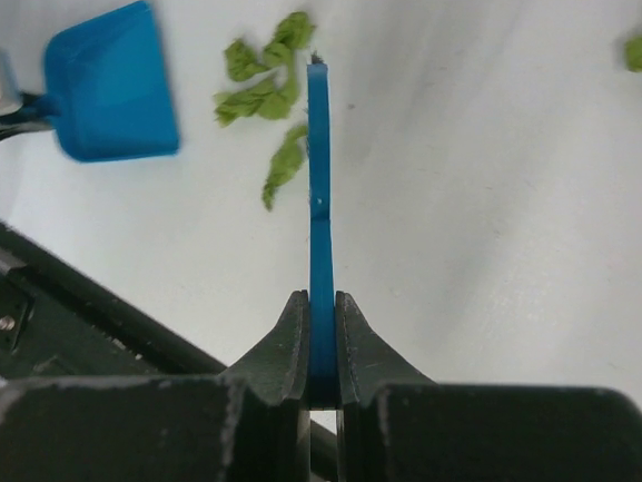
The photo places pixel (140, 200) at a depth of 0.40m.
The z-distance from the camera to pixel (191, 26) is 0.37m.
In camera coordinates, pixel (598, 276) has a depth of 0.30m.
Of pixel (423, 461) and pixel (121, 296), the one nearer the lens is pixel (423, 461).
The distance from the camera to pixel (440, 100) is 0.32m.
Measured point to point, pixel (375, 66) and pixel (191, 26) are 0.16m apart.
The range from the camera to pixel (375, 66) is 0.33m.
